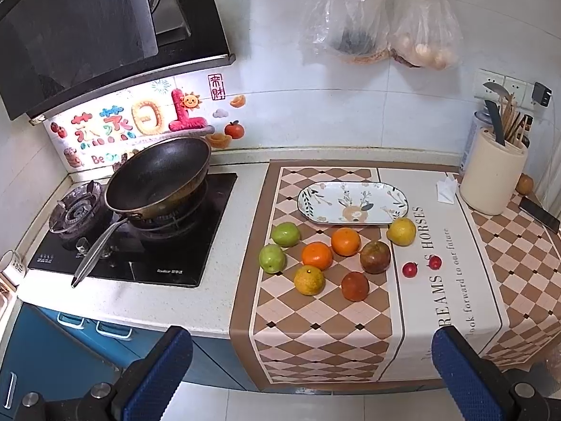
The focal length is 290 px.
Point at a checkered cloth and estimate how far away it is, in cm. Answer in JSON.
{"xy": [320, 339], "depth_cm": 52.2}
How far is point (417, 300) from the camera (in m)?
0.56
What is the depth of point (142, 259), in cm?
64.4
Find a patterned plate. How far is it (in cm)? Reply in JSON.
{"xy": [326, 201], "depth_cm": 74.8}
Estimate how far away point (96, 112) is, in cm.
72.8
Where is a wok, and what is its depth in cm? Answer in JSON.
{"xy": [153, 184], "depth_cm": 74.0}
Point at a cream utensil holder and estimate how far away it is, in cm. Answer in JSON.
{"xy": [495, 166], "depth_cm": 61.0}
